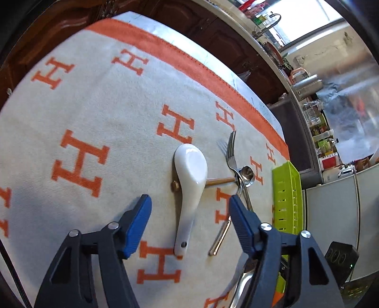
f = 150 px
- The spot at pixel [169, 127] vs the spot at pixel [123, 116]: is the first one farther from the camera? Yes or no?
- Yes.
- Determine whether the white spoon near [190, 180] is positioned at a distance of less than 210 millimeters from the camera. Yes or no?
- Yes.
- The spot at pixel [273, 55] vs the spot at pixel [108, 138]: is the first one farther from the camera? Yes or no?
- Yes.
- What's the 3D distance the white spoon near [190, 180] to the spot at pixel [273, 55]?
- Looks like 1179 millimeters.
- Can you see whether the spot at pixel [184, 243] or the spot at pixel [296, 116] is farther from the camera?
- The spot at pixel [296, 116] is the more distant one.
